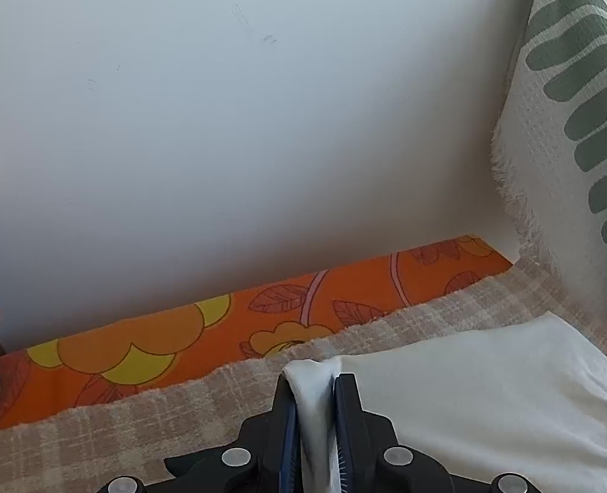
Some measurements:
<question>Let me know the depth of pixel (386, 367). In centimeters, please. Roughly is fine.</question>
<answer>13</answer>
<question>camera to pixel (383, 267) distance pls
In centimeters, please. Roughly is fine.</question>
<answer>33</answer>
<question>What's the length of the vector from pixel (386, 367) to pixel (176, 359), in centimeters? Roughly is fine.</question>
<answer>15</answer>
